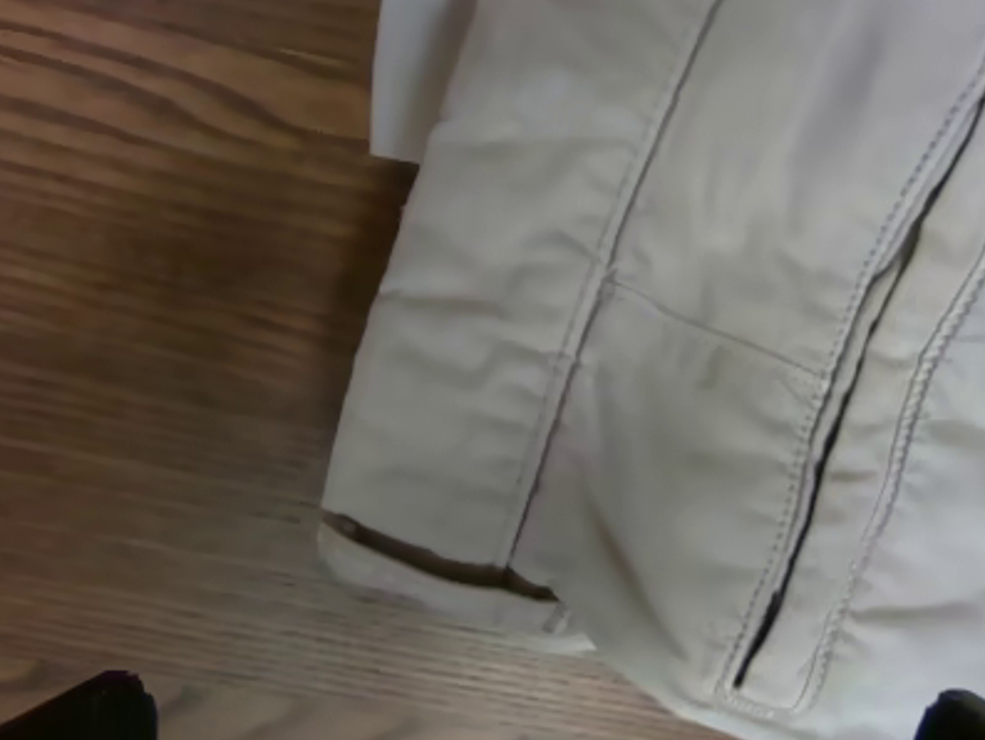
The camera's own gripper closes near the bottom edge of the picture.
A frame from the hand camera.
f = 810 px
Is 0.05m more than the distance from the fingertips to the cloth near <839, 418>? no
